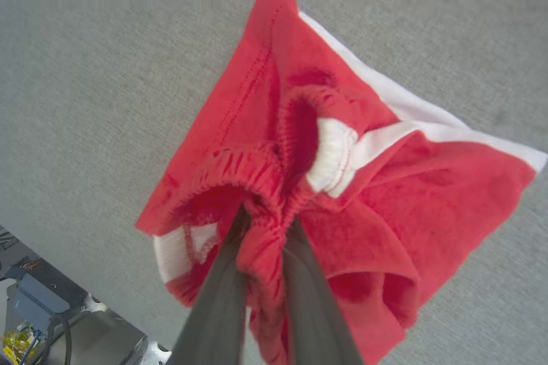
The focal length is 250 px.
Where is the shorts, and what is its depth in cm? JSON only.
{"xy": [388, 202], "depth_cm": 13.4}
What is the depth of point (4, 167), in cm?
18.9
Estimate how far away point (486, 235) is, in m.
0.135
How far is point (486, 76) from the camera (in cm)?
13.4
